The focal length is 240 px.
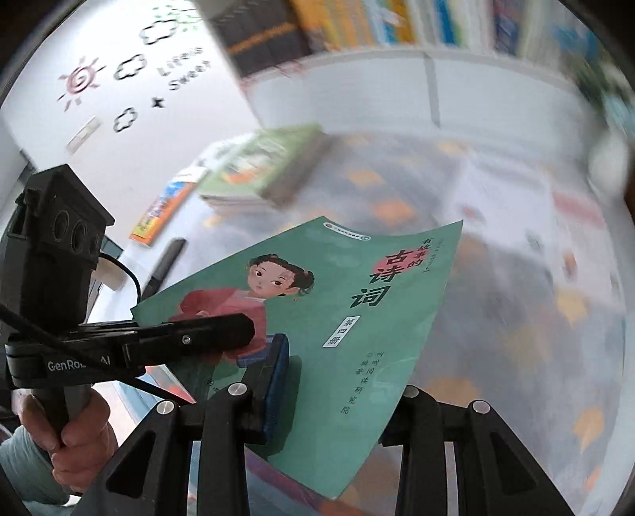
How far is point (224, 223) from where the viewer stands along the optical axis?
39.6 centimetres

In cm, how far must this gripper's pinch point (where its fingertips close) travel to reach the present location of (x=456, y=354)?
13.8

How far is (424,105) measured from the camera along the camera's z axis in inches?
15.29

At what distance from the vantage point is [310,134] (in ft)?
1.342

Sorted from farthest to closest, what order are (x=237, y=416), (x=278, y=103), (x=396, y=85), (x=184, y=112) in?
(x=184, y=112) > (x=278, y=103) > (x=396, y=85) > (x=237, y=416)

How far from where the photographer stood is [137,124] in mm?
986

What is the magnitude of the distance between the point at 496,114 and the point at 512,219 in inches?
12.14

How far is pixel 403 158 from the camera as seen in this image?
33.7cm

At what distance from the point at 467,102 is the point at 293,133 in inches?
14.55

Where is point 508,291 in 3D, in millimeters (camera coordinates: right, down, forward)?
(191, 13, 192)

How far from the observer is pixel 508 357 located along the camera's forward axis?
164 mm

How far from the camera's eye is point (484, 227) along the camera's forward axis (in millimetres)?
233

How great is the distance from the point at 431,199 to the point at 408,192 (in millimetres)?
32

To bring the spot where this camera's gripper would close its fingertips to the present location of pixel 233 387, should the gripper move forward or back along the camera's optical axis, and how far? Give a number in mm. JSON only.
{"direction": "back", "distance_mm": 54}

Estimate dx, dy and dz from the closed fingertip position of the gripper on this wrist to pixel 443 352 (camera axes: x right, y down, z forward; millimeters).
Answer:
(110, 29, 63)

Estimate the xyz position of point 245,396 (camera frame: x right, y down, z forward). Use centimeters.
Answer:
(-2.4, 3.9, 7.1)

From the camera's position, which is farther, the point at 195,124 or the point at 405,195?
the point at 195,124

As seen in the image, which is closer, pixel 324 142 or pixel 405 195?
pixel 405 195

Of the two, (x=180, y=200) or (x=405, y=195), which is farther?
(x=180, y=200)

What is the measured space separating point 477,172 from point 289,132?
1.193 ft

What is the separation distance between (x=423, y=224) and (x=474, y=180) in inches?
4.60

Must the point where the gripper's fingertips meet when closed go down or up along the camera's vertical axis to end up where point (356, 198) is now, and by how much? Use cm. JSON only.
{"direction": "up", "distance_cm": 14.7}

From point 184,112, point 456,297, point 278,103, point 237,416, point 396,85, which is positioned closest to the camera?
point 237,416

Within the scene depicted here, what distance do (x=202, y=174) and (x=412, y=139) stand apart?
53.2 cm

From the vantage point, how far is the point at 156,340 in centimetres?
10.8

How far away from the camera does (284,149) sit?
0.396 m

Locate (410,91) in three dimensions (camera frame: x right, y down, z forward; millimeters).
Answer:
(192, -391, 373)
